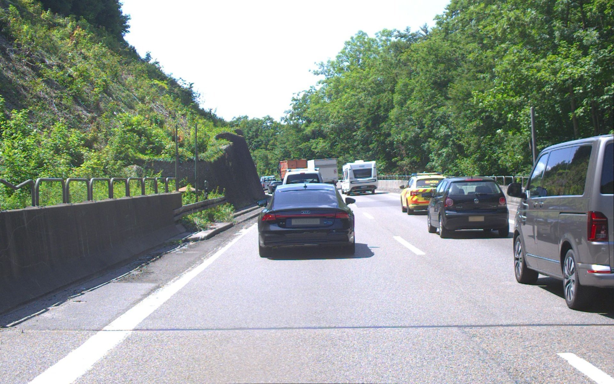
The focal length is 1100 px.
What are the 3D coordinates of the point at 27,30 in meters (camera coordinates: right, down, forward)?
(-13.17, -7.42, 51.98)

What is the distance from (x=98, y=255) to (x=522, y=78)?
132 feet

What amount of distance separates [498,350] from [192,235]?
1881cm

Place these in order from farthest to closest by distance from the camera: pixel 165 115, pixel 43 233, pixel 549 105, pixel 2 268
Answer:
1. pixel 165 115
2. pixel 549 105
3. pixel 43 233
4. pixel 2 268

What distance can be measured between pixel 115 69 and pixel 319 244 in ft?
150

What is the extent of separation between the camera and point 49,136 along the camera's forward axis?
39600mm

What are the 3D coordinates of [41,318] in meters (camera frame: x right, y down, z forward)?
(-2.95, 1.45, 12.27)

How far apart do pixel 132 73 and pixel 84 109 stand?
57.9 feet

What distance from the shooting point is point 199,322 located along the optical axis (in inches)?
463

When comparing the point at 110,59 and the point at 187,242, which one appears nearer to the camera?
the point at 187,242

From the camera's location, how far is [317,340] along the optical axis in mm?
10434

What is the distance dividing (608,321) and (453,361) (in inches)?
123

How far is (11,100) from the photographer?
3914cm

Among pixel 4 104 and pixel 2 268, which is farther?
pixel 4 104

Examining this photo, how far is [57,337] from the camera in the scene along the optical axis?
34.9ft

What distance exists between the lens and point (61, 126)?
44792 millimetres

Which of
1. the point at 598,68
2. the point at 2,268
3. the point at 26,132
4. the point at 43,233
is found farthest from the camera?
the point at 598,68

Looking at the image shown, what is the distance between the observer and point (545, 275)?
46.6 ft

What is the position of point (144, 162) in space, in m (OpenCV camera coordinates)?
(-6.64, -1.04, 45.29)

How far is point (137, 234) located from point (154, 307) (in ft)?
27.8

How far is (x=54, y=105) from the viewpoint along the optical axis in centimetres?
4671

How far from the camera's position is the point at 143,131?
4837 centimetres
